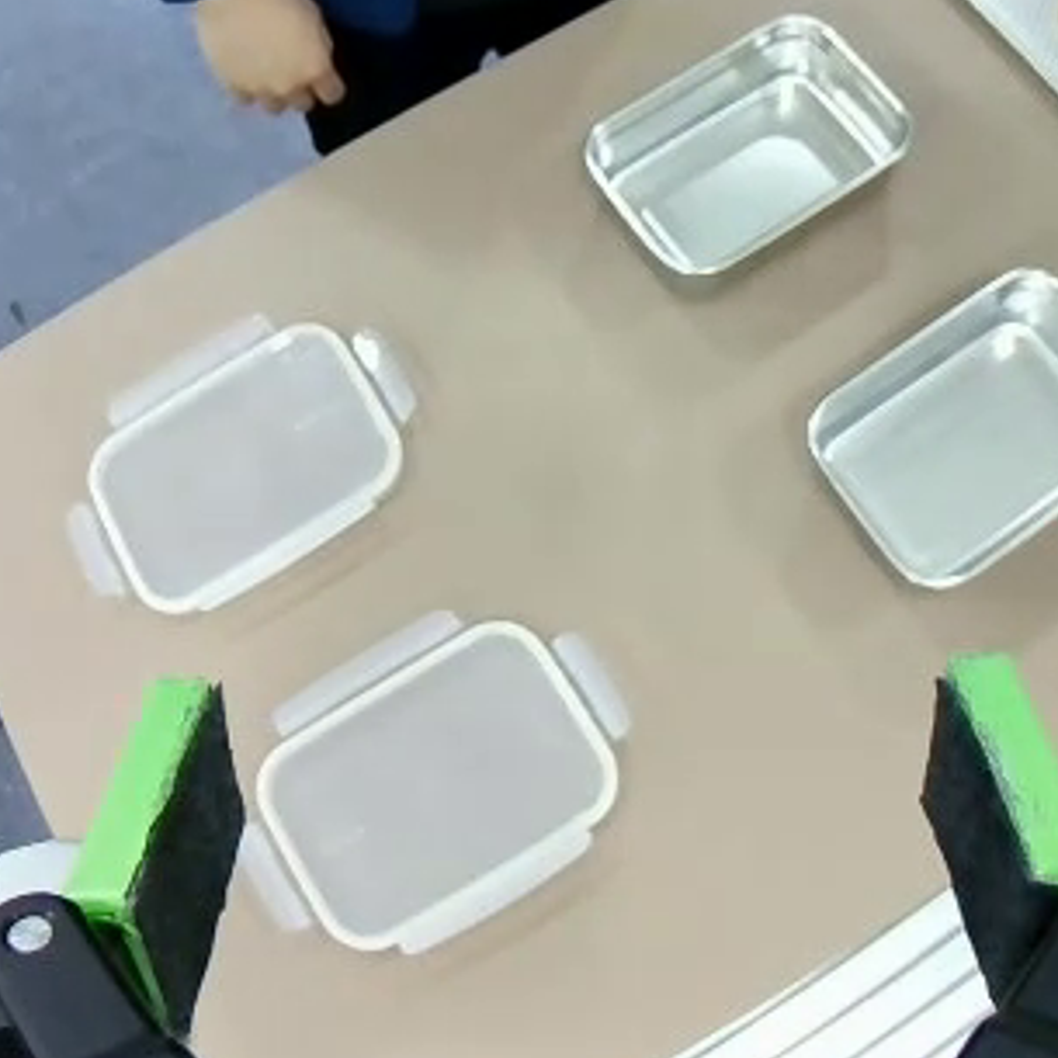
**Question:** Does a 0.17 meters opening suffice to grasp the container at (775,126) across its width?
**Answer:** Yes

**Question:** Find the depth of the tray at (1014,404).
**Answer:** 0.730 meters

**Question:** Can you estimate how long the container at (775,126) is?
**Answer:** 0.182 meters

